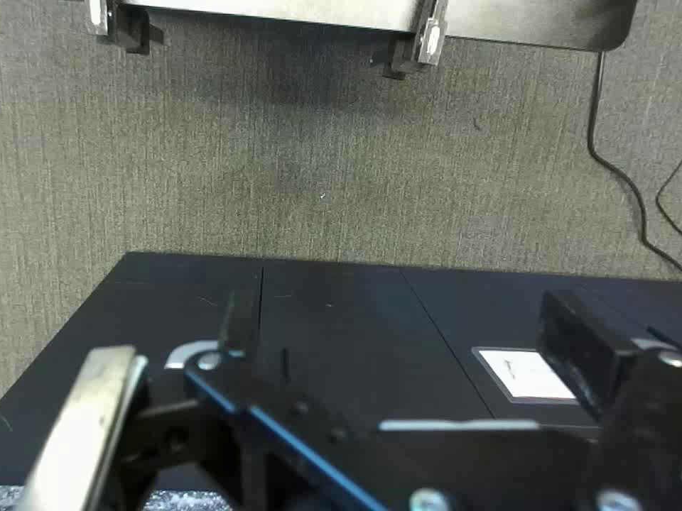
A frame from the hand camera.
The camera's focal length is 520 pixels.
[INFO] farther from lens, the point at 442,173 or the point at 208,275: point at 442,173
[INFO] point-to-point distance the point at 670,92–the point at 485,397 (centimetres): 96.2
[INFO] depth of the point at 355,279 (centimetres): 111.7
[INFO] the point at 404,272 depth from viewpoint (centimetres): 119.1
